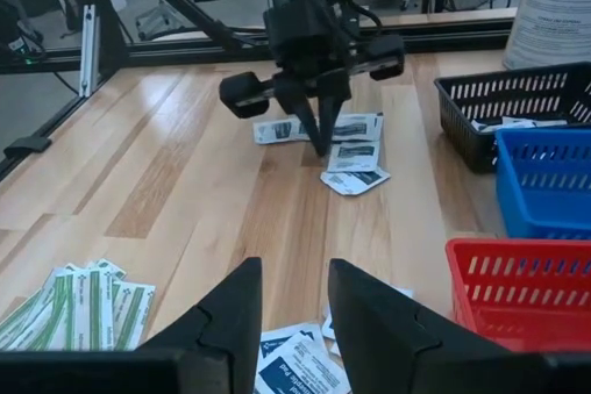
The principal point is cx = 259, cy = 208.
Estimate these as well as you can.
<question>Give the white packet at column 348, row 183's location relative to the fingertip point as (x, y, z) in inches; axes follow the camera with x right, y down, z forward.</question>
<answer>(3.0, -1.6, 10.2)</answer>
